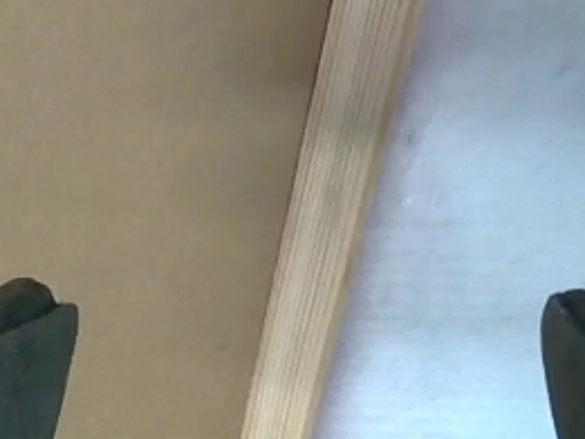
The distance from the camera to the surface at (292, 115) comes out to 20 cm.
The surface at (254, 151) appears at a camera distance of 21 cm.
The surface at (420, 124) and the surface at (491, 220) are 3 cm apart.
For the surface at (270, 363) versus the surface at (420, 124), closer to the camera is the surface at (420, 124).
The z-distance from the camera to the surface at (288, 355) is 23 cm.
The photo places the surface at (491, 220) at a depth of 21 cm.
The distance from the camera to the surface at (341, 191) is 20 cm.
